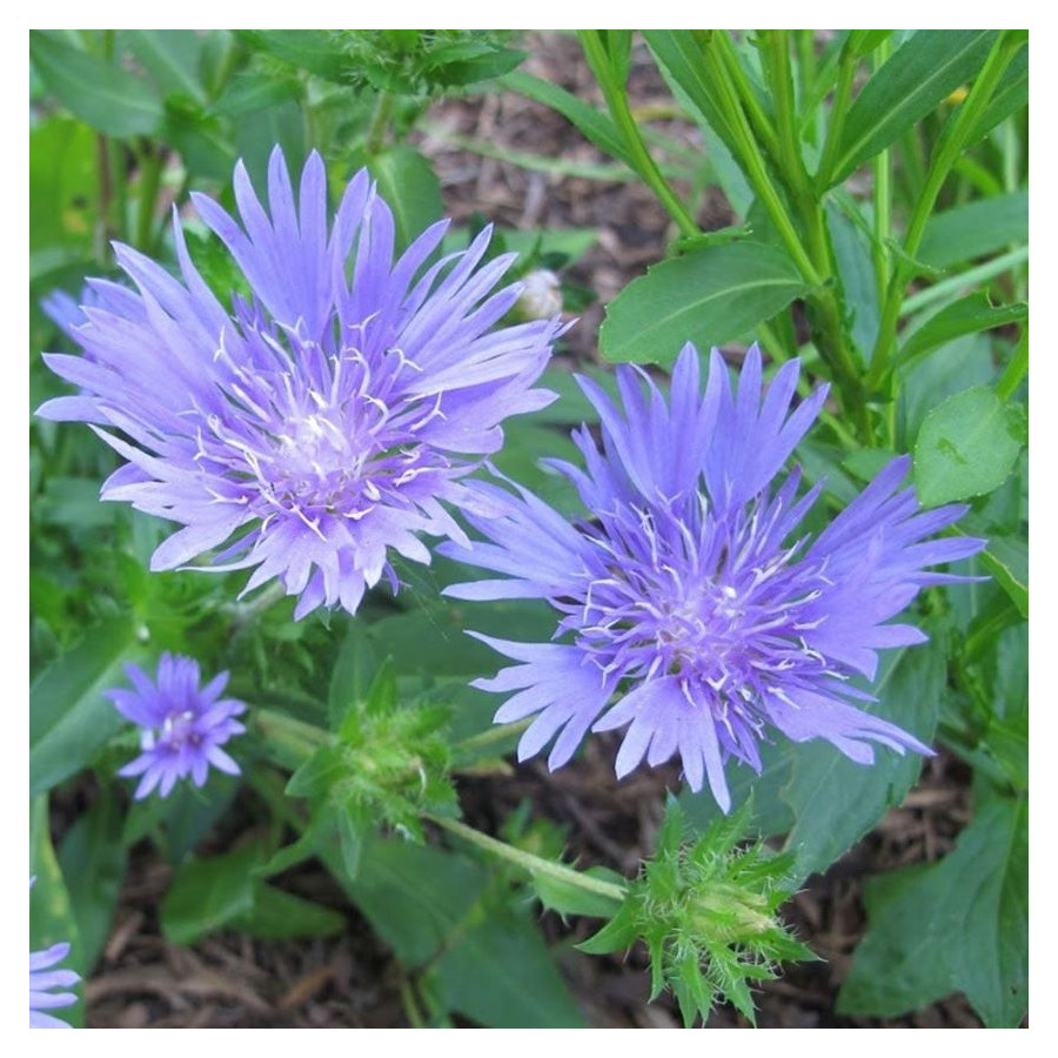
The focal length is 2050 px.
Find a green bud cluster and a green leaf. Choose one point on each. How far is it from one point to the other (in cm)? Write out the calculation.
Green bud cluster: pixel (707, 915), depth ~ 26.1 cm
Green leaf: pixel (855, 785), depth ~ 28.3 cm
Offset across the image ~ 2.6 cm
Depth offset = 28.3 - 26.1 = 2.2 cm
Distance = sqrt(offset across the image**2 + depth offset**2) = sqrt(2.6**2 + 2.2**2) = 3.4 cm
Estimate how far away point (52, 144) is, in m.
0.39
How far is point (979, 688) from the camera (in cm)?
31.6
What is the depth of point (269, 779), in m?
0.36
